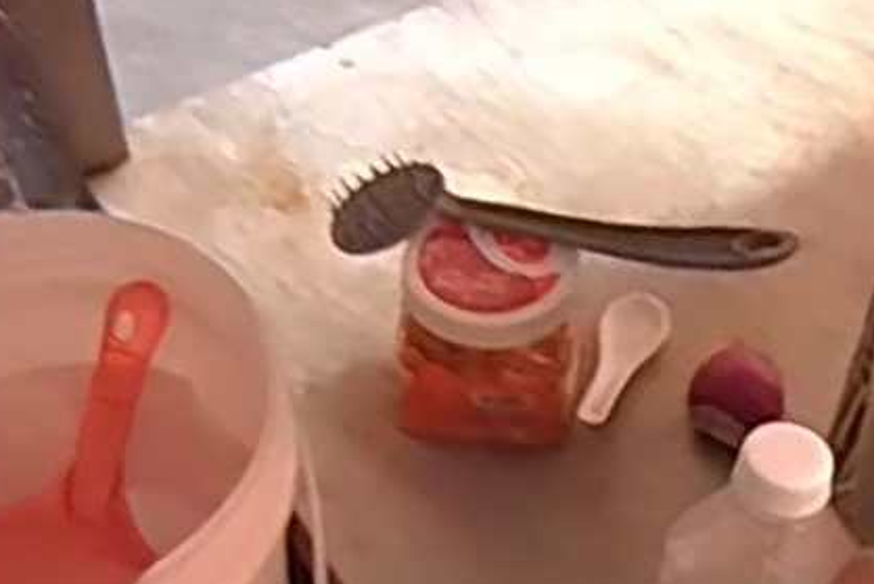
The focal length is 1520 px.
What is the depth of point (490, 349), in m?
0.763
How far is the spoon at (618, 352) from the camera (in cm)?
83.6
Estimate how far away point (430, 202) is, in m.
0.776
